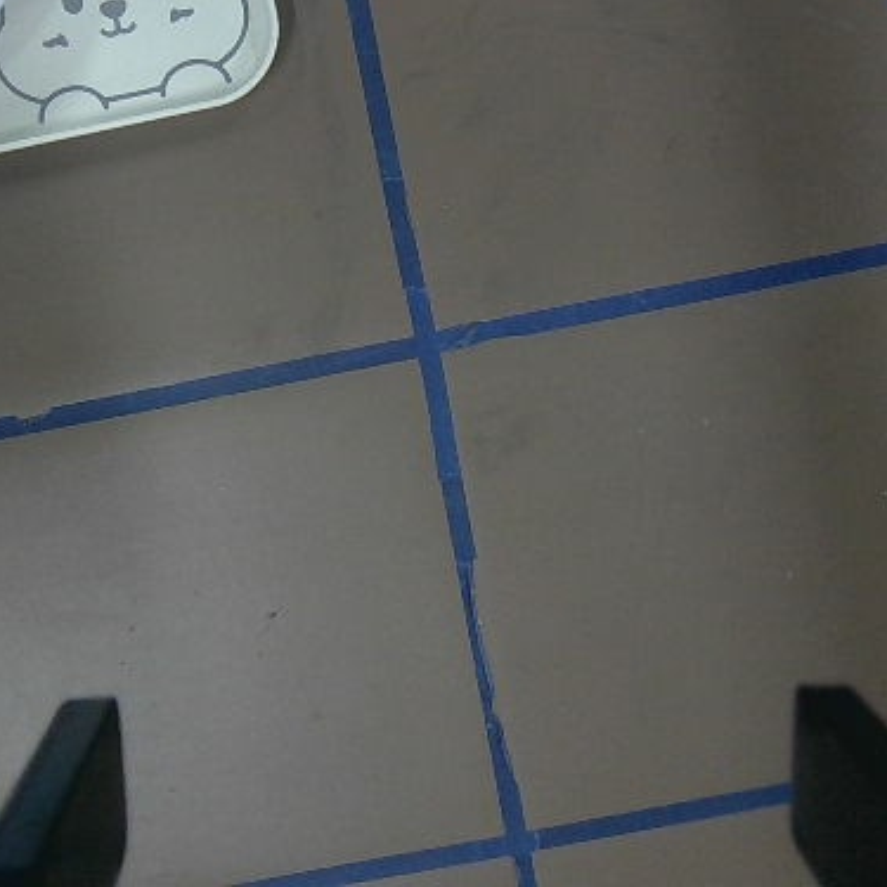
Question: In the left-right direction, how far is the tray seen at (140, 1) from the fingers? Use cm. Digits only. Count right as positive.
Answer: -11.4

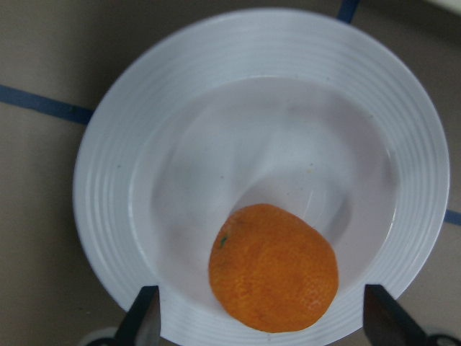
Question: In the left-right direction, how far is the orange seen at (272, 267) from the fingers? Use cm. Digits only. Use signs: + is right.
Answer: 1.2

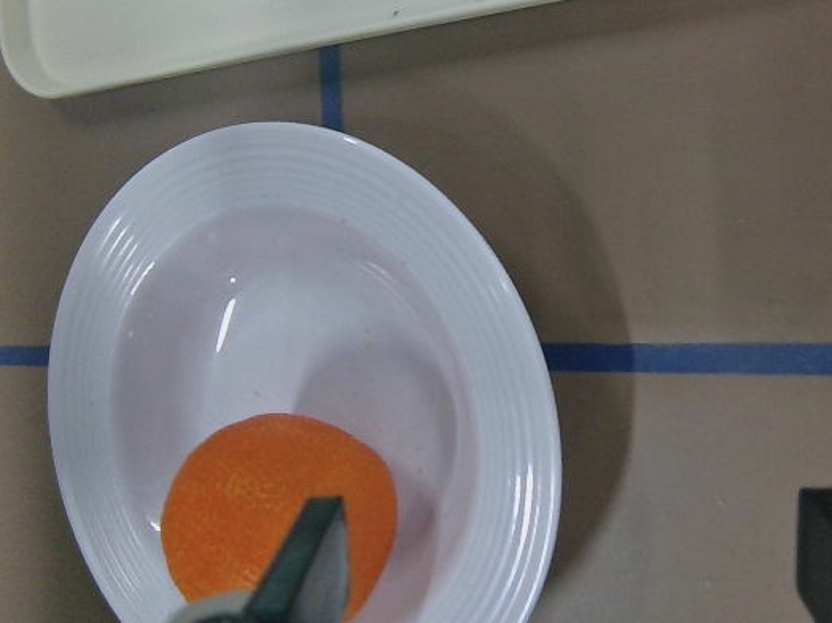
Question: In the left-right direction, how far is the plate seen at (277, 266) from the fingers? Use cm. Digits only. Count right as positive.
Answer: -10.3

